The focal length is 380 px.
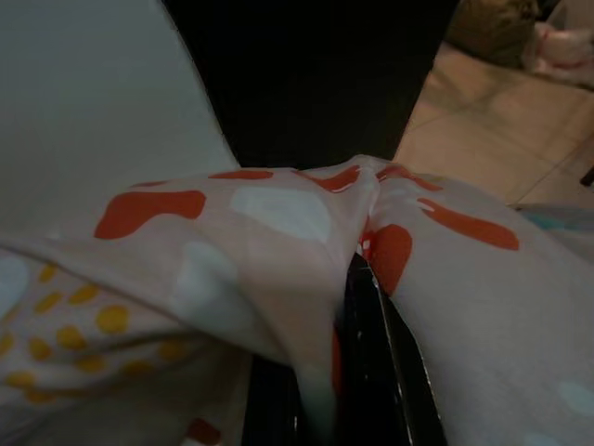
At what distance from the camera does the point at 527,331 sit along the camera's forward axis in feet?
0.25

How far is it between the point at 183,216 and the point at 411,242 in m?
0.06

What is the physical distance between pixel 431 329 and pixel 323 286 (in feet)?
0.08

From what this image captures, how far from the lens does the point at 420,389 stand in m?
0.06

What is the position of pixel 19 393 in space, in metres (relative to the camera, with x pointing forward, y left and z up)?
(0.087, 0.064, -0.039)

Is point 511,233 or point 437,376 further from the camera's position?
point 511,233

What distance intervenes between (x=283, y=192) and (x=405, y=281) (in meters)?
0.04

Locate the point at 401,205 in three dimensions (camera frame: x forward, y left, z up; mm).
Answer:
(112, -30, 5)

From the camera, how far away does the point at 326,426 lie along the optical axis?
66mm

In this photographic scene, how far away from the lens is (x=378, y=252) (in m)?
0.10

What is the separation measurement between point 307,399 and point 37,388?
0.06 m

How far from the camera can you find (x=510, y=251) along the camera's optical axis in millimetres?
96

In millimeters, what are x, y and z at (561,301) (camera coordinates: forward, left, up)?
(87, -61, -18)

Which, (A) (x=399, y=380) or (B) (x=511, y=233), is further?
(B) (x=511, y=233)

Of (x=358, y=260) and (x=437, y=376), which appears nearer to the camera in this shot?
(x=437, y=376)

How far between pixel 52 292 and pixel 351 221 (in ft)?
0.25

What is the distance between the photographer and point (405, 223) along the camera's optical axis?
0.10 metres

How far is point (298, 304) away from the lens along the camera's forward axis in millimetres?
71

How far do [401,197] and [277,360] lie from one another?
7.2 cm

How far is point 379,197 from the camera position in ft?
0.39

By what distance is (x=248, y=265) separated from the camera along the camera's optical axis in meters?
0.07
